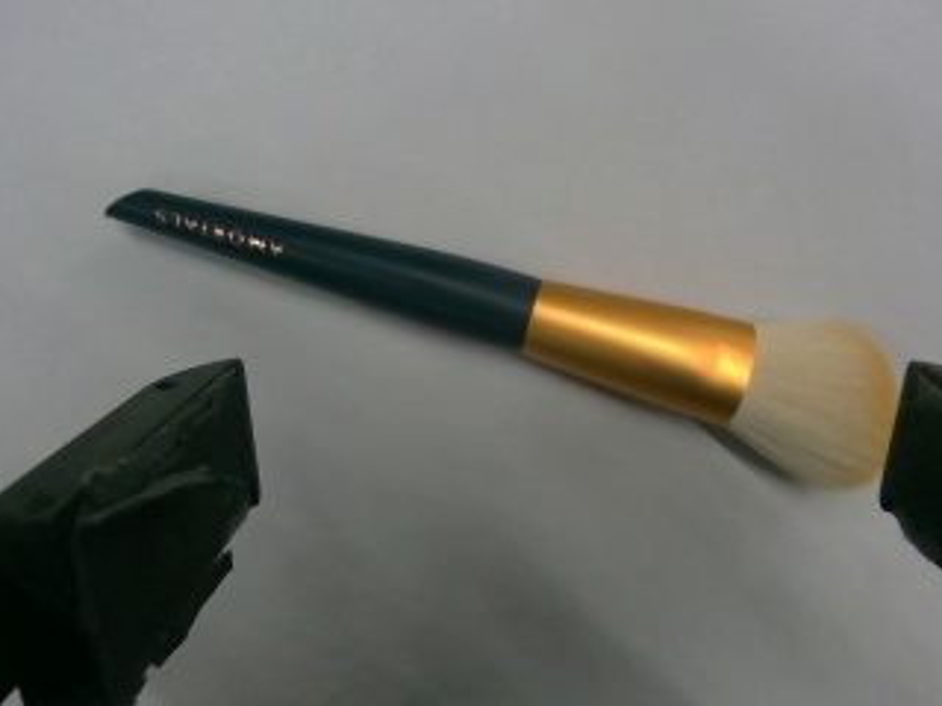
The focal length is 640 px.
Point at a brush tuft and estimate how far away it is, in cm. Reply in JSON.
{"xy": [816, 413], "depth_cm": 12.9}
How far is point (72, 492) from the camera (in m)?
0.06
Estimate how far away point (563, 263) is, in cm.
15.0
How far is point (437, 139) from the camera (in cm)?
15.3
